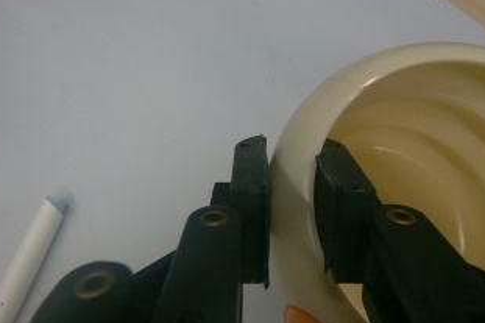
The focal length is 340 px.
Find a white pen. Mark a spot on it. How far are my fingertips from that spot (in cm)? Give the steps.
Where the fingertips would meet: pixel (283, 170), depth: about 11.2 cm
White pen: pixel (13, 289), depth: about 16.8 cm
Ahead = object depth - fingertip depth = 16.8 - 11.2 = 5.6 cm
Right of the fingertips: about -13.0 cm
Down from the fingertips: about 6.4 cm
Distance = sqrt(ahead^2 + right^2 + down^2) = sqrt(5.6^2 + (-13.0)^2 + 6.4^2) = 15.5 cm
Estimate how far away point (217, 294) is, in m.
0.048
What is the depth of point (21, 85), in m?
0.210
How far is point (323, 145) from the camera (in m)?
0.085
